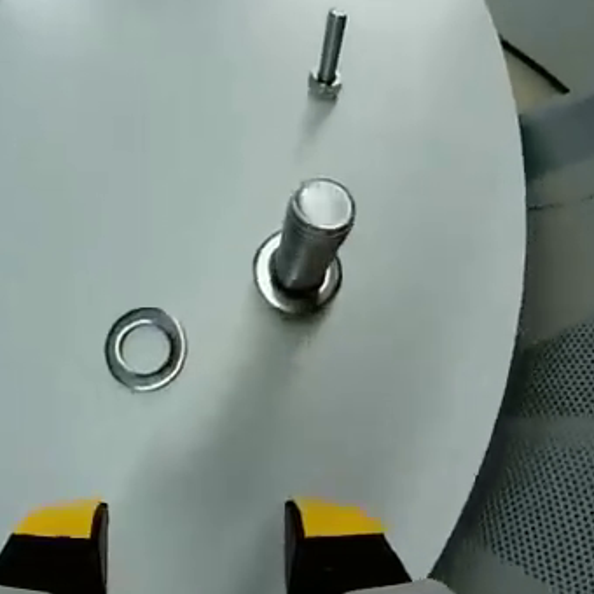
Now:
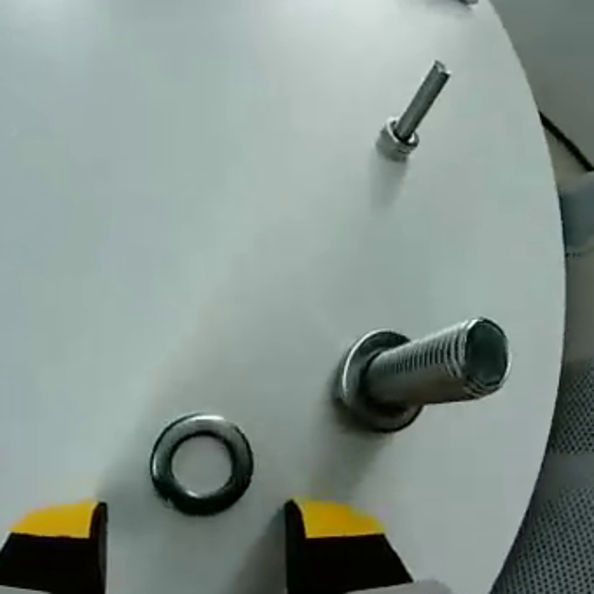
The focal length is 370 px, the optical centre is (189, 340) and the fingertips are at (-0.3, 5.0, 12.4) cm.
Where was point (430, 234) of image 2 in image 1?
[359, 161]
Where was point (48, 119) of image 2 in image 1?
[40, 111]
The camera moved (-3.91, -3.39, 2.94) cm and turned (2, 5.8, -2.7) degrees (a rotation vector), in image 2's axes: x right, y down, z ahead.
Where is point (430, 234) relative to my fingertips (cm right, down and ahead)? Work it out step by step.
Same point in image 1: (359, 161)
Lens distortion: too large to triangulate
Estimated depth ~ 14.5 cm
Right of the camera ~ 11.6 cm
Down from the camera ~ -5.1 cm
Offset = (right, down, depth) - fingertips = (11.6, -5.1, 14.5) - (-0.3, 5.0, 12.4) = (11.9, -10.1, 2.1) cm
If I closed now, would that point be between the fingertips? no
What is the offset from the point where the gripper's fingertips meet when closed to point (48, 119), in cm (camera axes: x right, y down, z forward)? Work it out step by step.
Same point in image 1: (40, 111)
Lens distortion: too large to triangulate
Estimated depth ~ 16.4 cm
Right of the camera ~ -7.7 cm
Down from the camera ~ -12.0 cm
Offset = (right, down, depth) - fingertips = (-7.7, -12.0, 16.4) - (-0.3, 5.0, 12.4) = (-7.4, -17.0, 4.0) cm
If I closed now, would that point be between the fingertips? no
